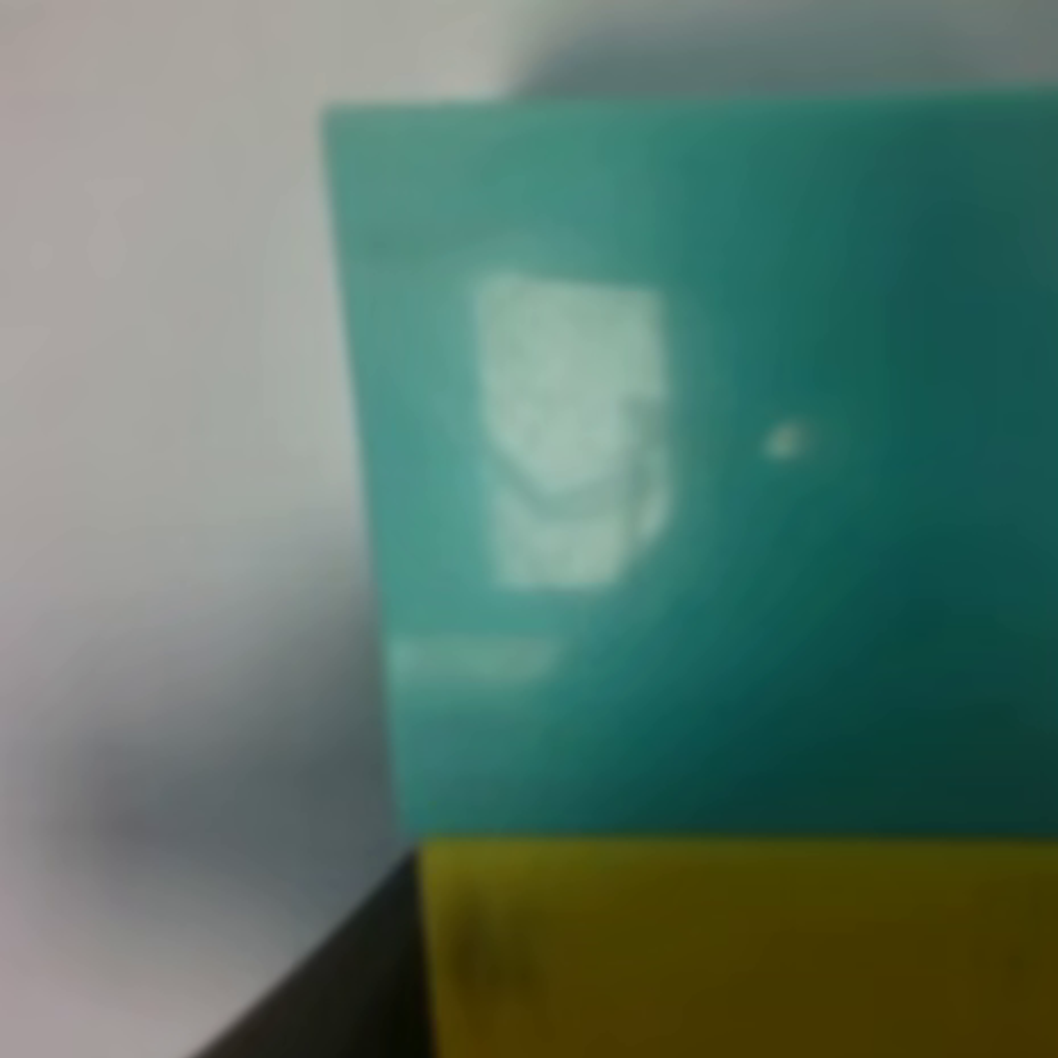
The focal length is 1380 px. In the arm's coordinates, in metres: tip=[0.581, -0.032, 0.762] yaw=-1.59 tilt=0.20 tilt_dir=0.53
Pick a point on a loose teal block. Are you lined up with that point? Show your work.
Loose teal block: at (740, 456)
Spot straight below the gripper: (761, 892)
Gap right in the image ≈ -0.001 m
Gap up in the image ≈ 0.043 m
Image right, in the arm's axes = (cos(yaw), sin(yaw)) = (cos(-1.59), sin(-1.59)) = (-0.019, -1.000)
Image up, in the arm's axes = (-sin(yaw), cos(yaw)) = (1.000, -0.019)
Move = gap right · image right + gap up · image up = -0.001 · (-0.019, -1.000) + 0.043 · (1.000, -0.019) = (0.043, 0.000) m
Goal = tip + move = (0.581, -0.032) + (0.043, 0.000) = (0.624, -0.032) m
Length of the move = √(0.043² + 0.000²) = 0.043 m
Lined up (within 0.02 m)? 0.043 ≥ 0.02, so no
